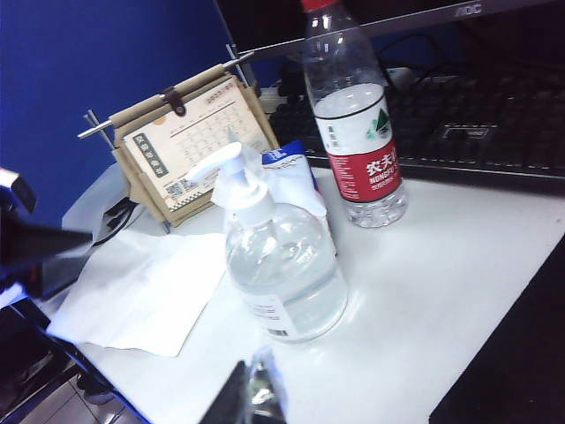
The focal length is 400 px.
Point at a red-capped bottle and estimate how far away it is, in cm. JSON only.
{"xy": [344, 77], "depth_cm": 32.1}
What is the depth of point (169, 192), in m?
0.540
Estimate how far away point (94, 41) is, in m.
0.646
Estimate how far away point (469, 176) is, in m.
0.395
